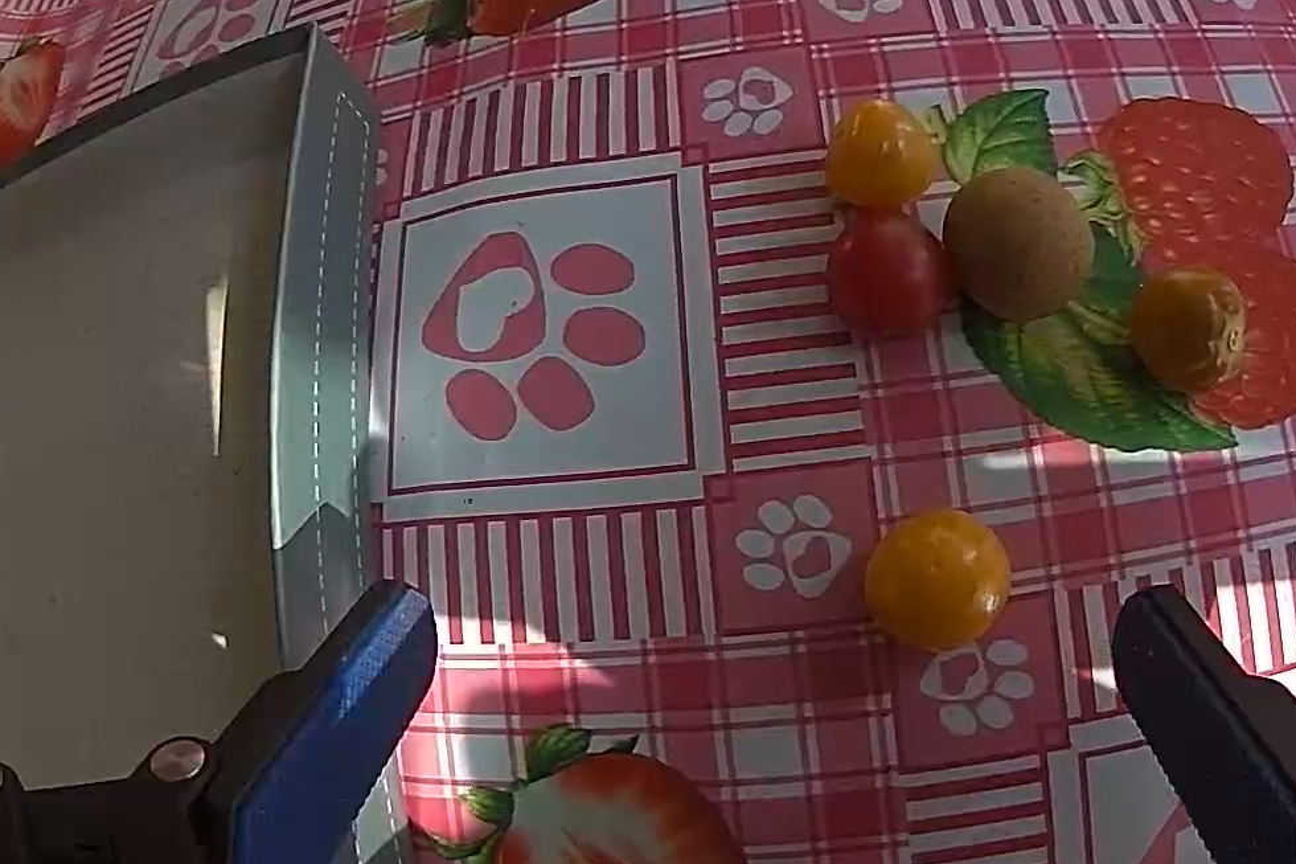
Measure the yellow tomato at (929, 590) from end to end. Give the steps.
Real size ~ 2.3 cm
Edge pixels: (896, 642), (976, 521)
Size in the image = sqrt((976 - 896)**2 + (642 - 521)**2) = 145 px
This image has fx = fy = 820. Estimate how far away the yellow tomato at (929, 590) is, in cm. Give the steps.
Depth = focal length * real size / size in the image = 820 * 2.3 / 145 = 13.0 cm
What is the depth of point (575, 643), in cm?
13.9
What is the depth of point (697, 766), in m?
0.131
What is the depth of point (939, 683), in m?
0.131
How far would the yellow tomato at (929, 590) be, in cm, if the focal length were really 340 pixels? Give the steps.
Depth = focal length * real size / size in the image = 340 * 2.3 / 145 = 5.4 cm
